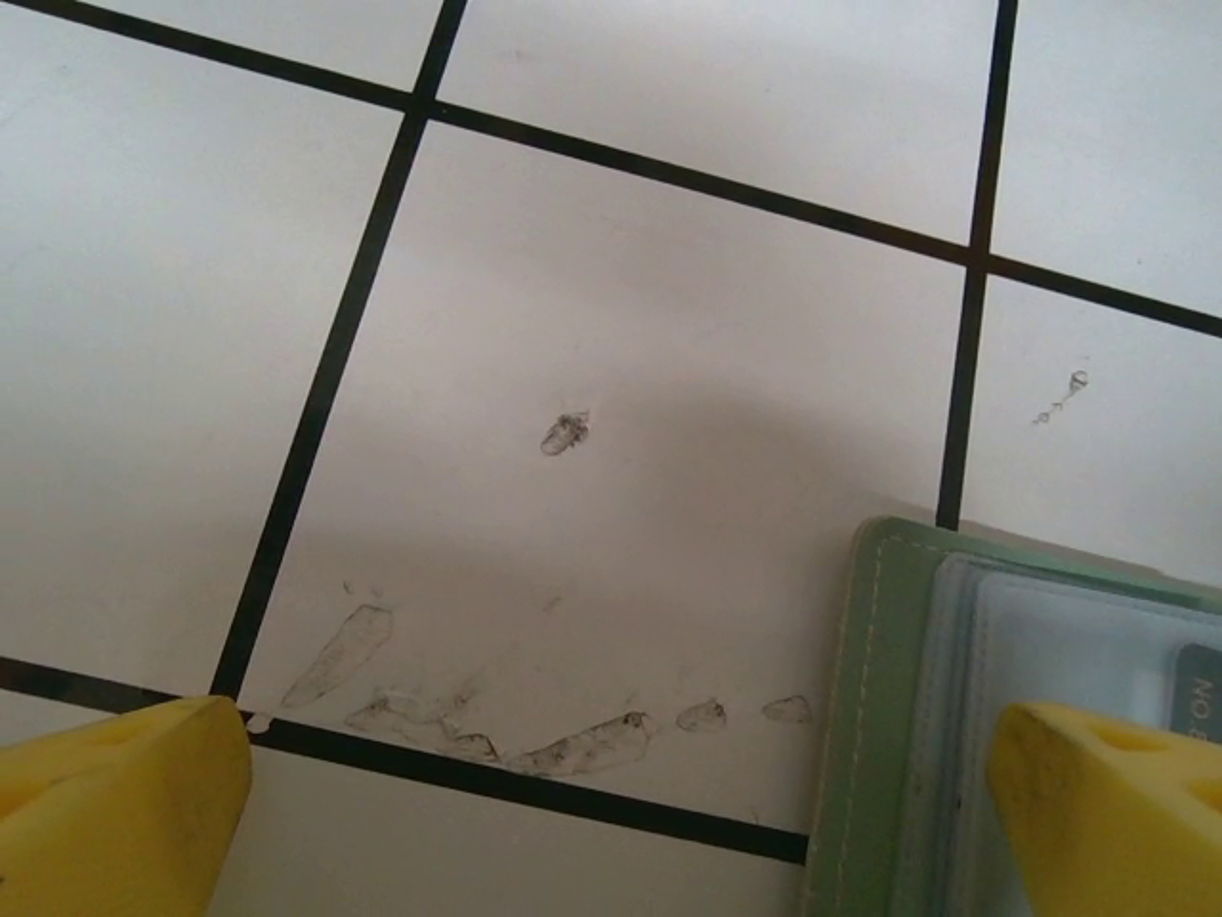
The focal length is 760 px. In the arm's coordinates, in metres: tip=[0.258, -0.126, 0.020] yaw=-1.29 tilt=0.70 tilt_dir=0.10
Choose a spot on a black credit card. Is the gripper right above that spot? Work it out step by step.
Black credit card: at (1198, 663)
Going straight down, the gripper lands at: (602, 725)
Gap right in the picture ~ 0.090 m
Gap up in the picture ~ 0.007 m
Picture right, in the arm's axes = (cos(yaw), sin(yaw)) = (cos(-1.29), sin(-1.29)) = (0.277, -0.961)
Picture up, in the arm's axes = (-sin(yaw), cos(yaw)) = (0.961, 0.277)
Move = gap right * picture right + gap up * picture up = 0.090 * (0.277, -0.961) + 0.007 * (0.961, 0.277) = (0.032, -0.085) m
Target = tip + move = (0.258, -0.126) + (0.032, -0.085) = (0.290, -0.211) m
Distance to move = sqrt(0.032**2 + (-0.085)**2) = 0.091 m
Lined up (within 0.02 m)? 0.091 >= 0.02, so no
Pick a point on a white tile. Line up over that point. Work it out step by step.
White tile: at (184, 201)
Going straight down, the gripper lands at: (602, 725)
Gap right in the picture ~ -0.066 m
Gap up in the picture ~ 0.078 m
Picture right, in the arm's axes = (cos(yaw), sin(yaw)) = (cos(-1.29), sin(-1.29)) = (0.277, -0.961)
Picture up, in the arm's axes = (-sin(yaw), cos(yaw)) = (0.961, 0.277)
Move = gap right * picture right + gap up * picture up = -0.066 * (0.277, -0.961) + 0.078 * (0.961, 0.277) = (0.057, 0.085) m
Target = tip + move = (0.258, -0.126) + (0.057, 0.085) = (0.315, -0.041) m
Distance to move = sqrt(0.057**2 + 0.085**2) = 0.102 m
Lined up before the move (within 0.02 m)? 0.102 >= 0.02, so no
